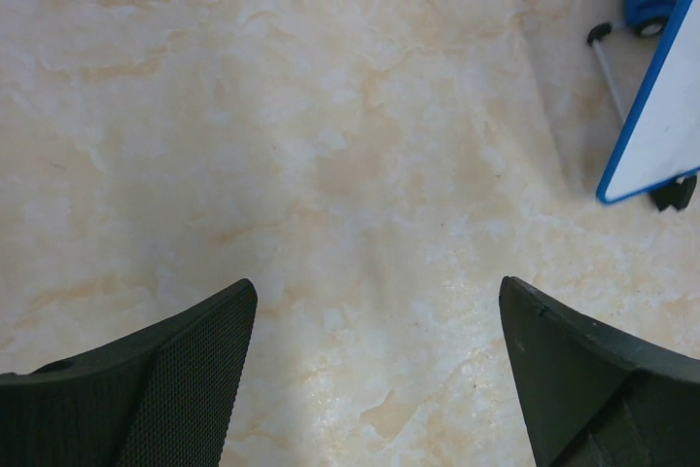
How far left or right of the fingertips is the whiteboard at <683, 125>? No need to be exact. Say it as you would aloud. right two hundred twenty-six millimetres
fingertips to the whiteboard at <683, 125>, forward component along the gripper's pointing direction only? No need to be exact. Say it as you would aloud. one hundred seventy-eight millimetres
